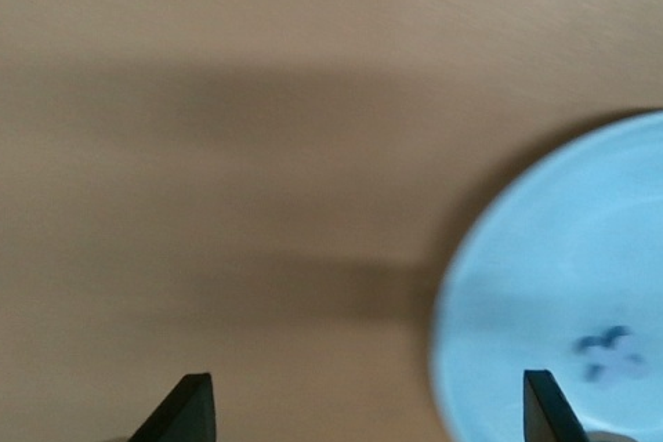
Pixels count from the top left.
How far do the fingertips need to slide left or right to match up with the blue plate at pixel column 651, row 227? Tell me briefly.
Roughly 4.5 inches to the right for the blue plate.
if the hand moves 4.9 inches straight ahead, does it still fall short of the blue plate
Yes or no?
no
